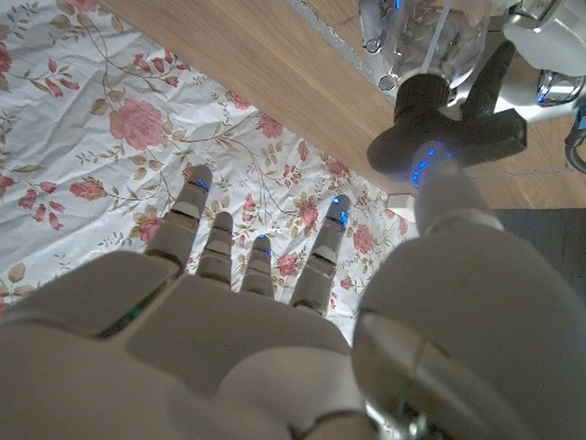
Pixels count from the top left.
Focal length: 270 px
front-most of the spot at (120, 128), the spot at (239, 214) ... spot at (120, 128)
nearest to cam (the spot at (176, 175)|the spot at (57, 235)) ... spot at (57, 235)
depth to the spot at (43, 136) (centimetres) ... 40
closest to lens, the spot at (31, 82) or the spot at (398, 203) ... spot at (31, 82)
